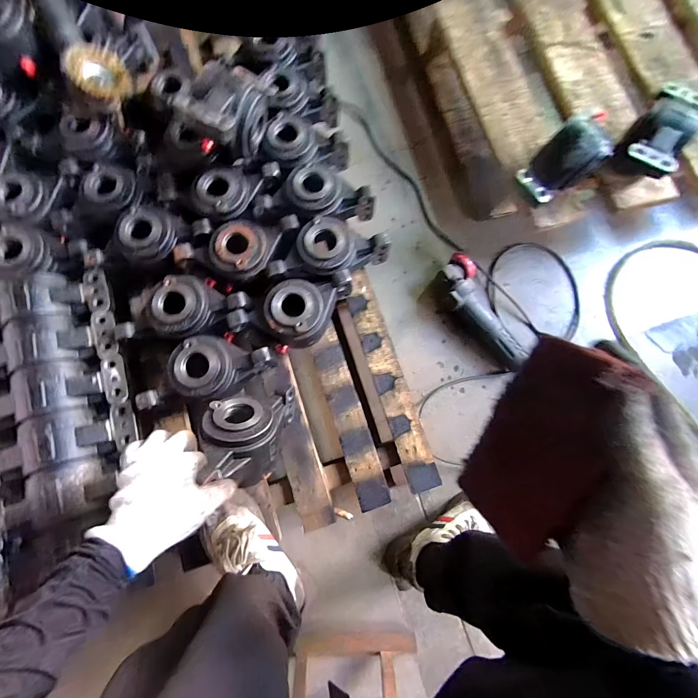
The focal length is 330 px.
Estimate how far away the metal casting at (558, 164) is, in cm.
61.0
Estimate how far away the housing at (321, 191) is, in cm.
63.1
